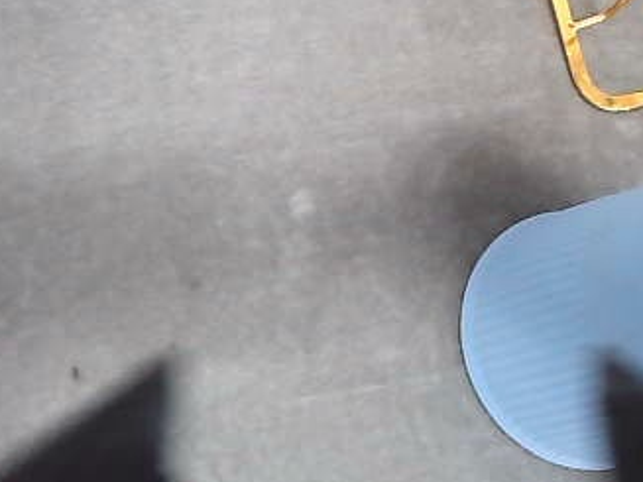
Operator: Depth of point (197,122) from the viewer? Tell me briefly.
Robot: It's 300 mm away.
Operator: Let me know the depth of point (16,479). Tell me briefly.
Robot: About 95 mm from the camera.
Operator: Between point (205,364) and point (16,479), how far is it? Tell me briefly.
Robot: Best guess: 189 mm.
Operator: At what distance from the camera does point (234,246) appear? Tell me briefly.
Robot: Point (234,246) sits about 293 mm away.
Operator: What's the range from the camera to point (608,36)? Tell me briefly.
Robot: Depth: 329 mm.
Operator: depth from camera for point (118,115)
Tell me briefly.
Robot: Its depth is about 297 mm.
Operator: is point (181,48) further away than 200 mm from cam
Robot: yep
